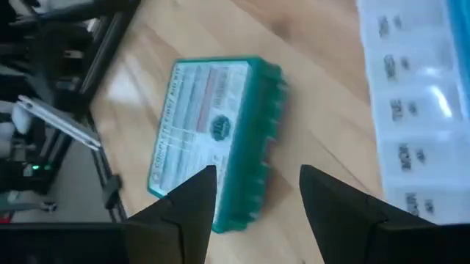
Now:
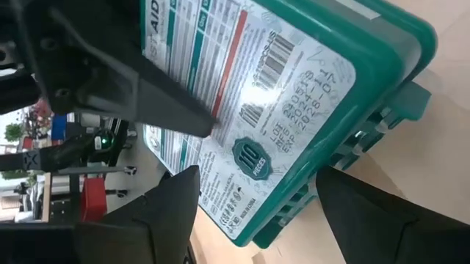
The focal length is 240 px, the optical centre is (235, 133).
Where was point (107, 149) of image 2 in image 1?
[38, 177]
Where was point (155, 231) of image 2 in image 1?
on the gripper
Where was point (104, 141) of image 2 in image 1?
[36, 167]
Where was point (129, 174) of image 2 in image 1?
[47, 211]
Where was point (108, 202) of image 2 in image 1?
hidden
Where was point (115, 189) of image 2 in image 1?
hidden
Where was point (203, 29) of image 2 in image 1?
moved
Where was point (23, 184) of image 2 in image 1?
out of view
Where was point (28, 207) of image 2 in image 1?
out of view
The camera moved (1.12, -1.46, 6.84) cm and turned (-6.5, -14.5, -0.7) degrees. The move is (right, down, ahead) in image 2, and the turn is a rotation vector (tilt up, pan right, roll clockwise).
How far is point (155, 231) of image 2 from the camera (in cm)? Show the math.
Match in image 1: it moves with the camera, so can't triangulate
Depth by eye ≈ 6.1 cm
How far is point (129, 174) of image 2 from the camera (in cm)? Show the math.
Match in image 1: (47, 211)
Lens distortion: small
Without the rotation = (47, 211) rotated by (6.5, 14.5, 0.7) degrees = (133, 172)
Parallax in x = 133 - 129 = 4 px, too small to triangulate
Depth by eye ≈ 316.4 cm
